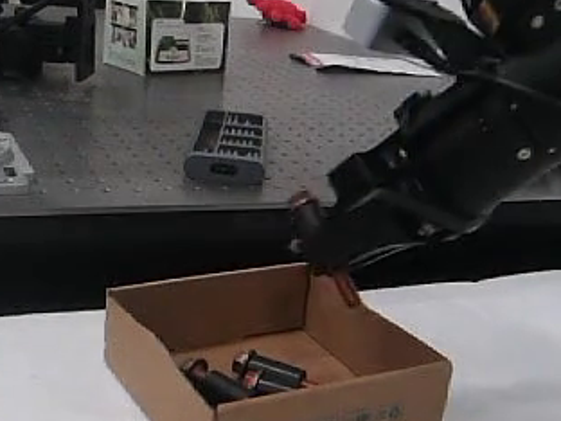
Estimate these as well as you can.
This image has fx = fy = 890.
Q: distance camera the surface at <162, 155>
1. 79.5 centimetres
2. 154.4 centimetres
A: 1. 79.5 centimetres
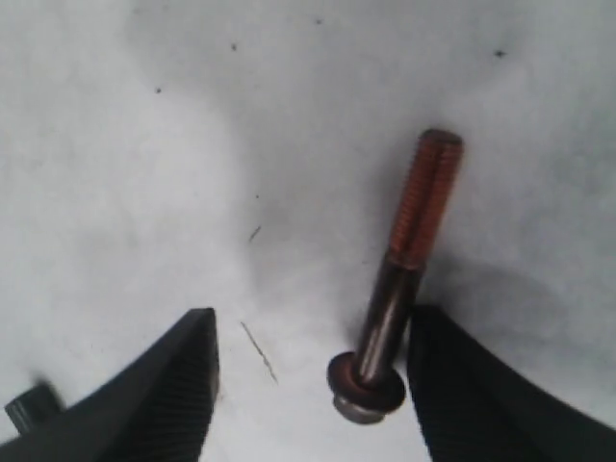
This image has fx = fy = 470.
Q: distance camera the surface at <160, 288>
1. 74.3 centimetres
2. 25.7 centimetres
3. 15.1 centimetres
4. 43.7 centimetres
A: 3. 15.1 centimetres
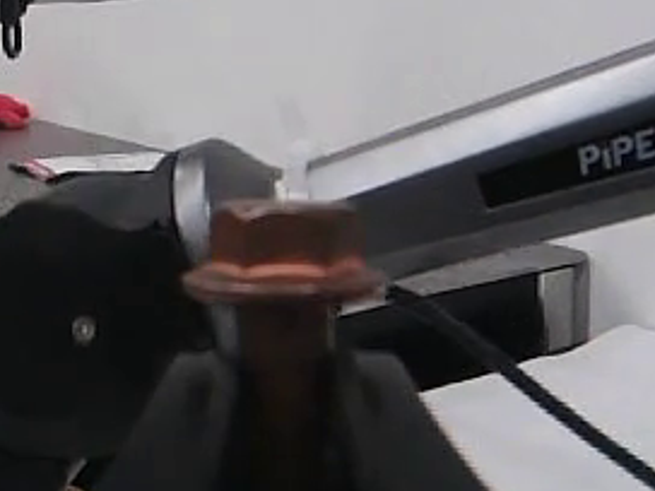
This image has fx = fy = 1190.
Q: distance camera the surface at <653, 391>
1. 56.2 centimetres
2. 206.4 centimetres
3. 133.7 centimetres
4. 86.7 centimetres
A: 4. 86.7 centimetres
